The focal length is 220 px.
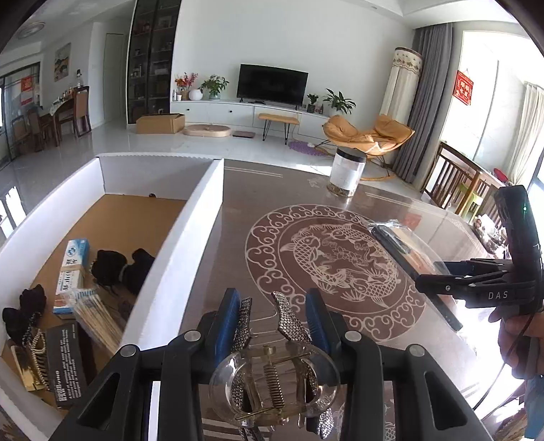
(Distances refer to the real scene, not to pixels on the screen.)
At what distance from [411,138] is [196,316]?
2.930m

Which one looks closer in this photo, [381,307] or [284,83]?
[381,307]

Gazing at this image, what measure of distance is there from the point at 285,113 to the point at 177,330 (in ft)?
9.232

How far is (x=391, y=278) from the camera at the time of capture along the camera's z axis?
358 millimetres

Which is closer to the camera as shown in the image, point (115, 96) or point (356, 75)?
point (356, 75)

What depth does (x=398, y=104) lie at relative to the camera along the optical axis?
7.047 feet

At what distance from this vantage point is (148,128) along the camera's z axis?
2394 millimetres

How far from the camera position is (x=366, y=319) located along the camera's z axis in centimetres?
28.2

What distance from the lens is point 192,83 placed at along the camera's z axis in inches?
98.77

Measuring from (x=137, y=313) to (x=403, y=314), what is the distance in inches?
14.70

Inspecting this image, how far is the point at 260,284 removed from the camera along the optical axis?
309mm

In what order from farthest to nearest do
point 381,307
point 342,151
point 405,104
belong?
point 405,104, point 342,151, point 381,307

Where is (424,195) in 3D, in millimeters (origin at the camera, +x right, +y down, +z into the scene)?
(1814, -335, 2146)

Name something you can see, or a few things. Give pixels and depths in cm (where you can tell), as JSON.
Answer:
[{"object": "worktop", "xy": [239, 212], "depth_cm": 44.4}, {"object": "open box", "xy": [168, 241], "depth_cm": 21.1}, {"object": "hair clip", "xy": [275, 376]}, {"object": "lidded jar", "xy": [347, 176], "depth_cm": 54.3}]

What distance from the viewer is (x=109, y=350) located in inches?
6.78

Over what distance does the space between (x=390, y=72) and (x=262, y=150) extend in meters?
2.166

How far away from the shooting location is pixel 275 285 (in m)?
0.312

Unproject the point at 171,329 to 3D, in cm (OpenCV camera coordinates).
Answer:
(-11.1, 11.7, 20.1)
